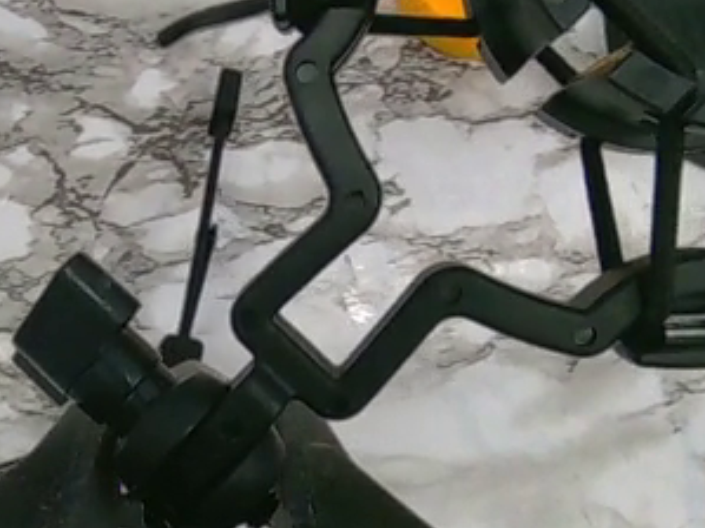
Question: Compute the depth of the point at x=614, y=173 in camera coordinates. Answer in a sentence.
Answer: The camera is 13 inches from the point at x=614, y=173.

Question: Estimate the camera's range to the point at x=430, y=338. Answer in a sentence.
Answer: The point at x=430, y=338 sits about 12 inches away.

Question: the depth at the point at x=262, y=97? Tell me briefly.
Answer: Depth: 12 inches.

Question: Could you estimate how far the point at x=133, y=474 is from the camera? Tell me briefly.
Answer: Approximately 5 inches.

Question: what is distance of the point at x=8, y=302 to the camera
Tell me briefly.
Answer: 11 inches, roughly.

